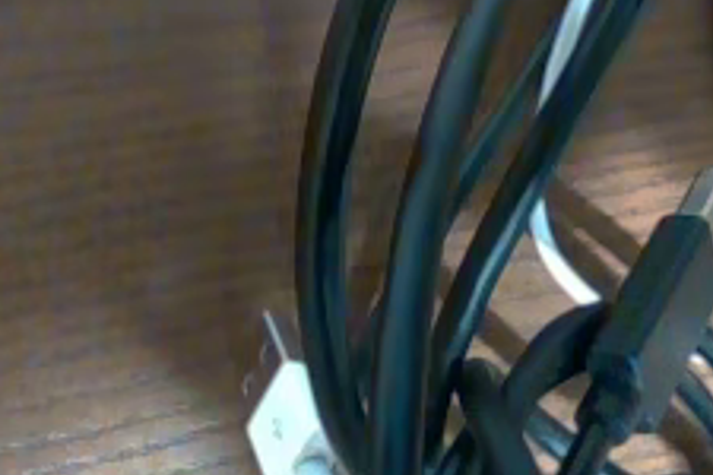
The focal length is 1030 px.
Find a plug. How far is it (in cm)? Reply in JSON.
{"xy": [648, 340], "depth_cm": 12.9}
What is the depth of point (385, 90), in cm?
16.2
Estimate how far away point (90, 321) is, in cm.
15.0
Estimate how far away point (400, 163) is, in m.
0.163
